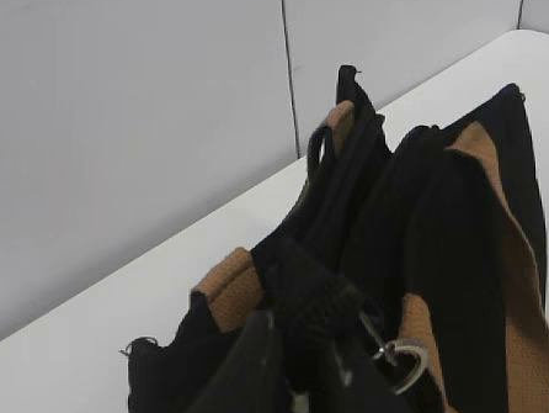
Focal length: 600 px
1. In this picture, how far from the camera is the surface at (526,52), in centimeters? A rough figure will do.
About 72 centimeters
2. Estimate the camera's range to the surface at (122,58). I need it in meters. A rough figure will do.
About 0.44 meters
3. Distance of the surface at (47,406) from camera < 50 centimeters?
Yes
